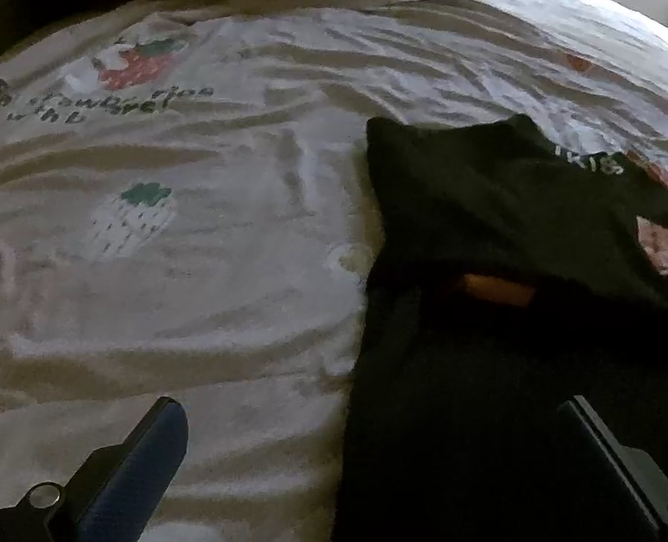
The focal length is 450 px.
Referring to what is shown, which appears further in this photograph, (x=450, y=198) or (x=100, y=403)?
(x=450, y=198)

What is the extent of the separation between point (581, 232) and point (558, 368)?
129 mm

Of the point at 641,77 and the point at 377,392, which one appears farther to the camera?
the point at 641,77

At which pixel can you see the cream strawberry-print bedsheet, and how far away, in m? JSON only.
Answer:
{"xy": [90, 268], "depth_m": 0.243}

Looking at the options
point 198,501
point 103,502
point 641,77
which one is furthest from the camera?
point 641,77

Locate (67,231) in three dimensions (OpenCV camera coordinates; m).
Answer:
(-0.176, -0.026, 0.261)

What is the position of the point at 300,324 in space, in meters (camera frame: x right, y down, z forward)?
(-0.018, 0.028, 0.235)

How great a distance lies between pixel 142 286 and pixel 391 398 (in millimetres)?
150

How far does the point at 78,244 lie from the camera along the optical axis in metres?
0.255

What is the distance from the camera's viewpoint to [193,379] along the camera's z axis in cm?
20.2

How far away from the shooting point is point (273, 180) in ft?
1.034

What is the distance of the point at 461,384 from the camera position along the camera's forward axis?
7.86 inches

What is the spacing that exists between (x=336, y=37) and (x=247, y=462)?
0.479 meters

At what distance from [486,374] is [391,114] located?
0.269 meters

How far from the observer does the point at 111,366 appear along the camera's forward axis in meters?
0.194

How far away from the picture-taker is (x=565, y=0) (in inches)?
39.83

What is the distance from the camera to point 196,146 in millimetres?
325

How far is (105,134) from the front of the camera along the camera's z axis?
12.91 inches
